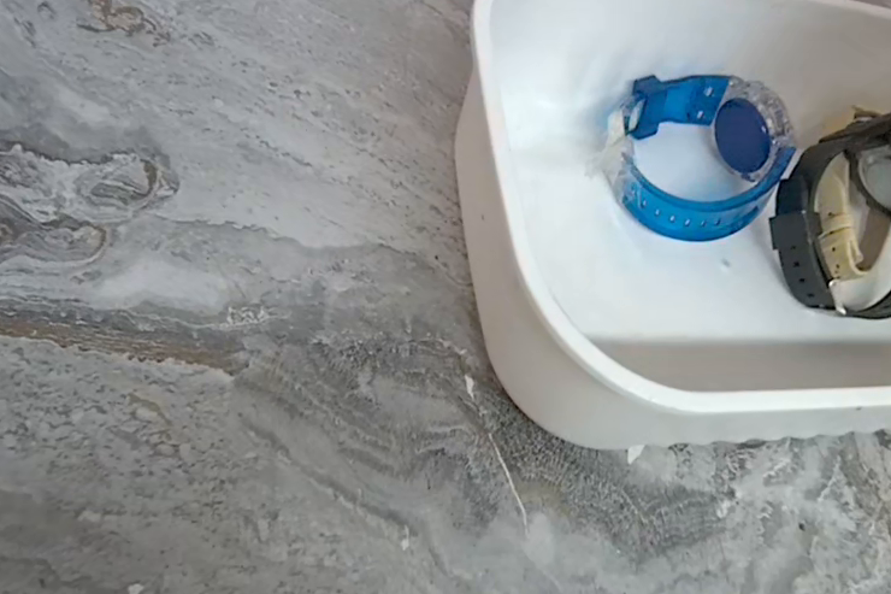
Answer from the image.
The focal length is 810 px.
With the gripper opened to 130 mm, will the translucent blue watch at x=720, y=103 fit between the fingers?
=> yep
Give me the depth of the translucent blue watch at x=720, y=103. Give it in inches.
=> about 12.8 in
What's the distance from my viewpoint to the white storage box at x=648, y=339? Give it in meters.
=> about 0.294 m
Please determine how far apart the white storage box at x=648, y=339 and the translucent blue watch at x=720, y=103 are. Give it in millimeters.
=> about 99 mm
